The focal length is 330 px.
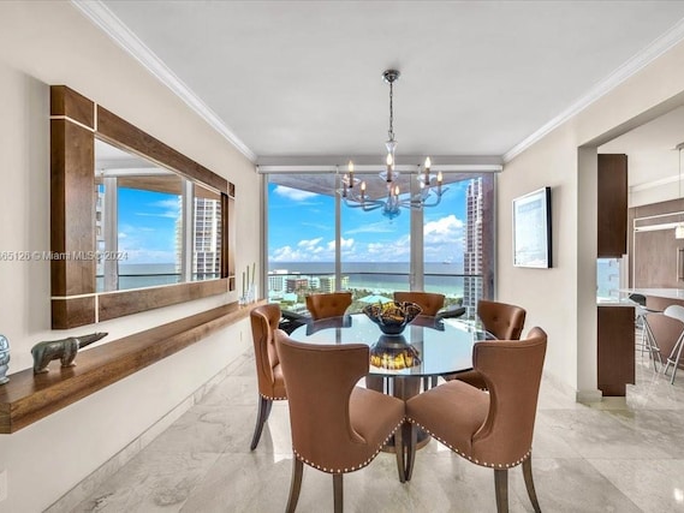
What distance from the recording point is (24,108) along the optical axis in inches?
60.8

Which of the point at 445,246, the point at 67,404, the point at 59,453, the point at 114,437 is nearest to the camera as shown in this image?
the point at 67,404

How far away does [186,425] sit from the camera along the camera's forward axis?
2596 millimetres

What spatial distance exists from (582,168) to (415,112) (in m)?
1.61

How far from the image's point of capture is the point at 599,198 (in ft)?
9.38

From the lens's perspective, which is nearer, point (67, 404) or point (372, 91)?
point (67, 404)

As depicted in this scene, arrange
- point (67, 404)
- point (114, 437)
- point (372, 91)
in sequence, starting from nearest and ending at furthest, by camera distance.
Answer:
1. point (67, 404)
2. point (114, 437)
3. point (372, 91)

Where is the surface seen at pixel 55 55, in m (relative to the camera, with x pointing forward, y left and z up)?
(1.69, 1.40, 0.99)

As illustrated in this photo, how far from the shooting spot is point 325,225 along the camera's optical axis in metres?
4.83

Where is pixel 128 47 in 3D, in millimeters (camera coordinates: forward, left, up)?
(2114, 1327, 1307)

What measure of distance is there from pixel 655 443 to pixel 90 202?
3926 mm

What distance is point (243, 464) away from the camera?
6.95 feet

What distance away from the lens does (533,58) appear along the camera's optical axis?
219cm

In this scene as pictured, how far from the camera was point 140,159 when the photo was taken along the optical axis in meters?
2.25

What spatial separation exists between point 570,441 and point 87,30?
399 centimetres

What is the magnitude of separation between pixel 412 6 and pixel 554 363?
3.38m

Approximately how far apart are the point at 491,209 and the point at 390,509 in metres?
4.01

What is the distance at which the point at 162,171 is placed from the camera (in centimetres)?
249

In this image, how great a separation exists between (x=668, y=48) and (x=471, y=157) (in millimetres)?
2484

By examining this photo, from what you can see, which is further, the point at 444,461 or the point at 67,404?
the point at 444,461

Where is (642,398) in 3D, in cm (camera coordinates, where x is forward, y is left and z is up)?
(290, -282, -133)

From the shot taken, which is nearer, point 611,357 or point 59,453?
point 59,453

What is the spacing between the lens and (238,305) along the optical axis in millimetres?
3660
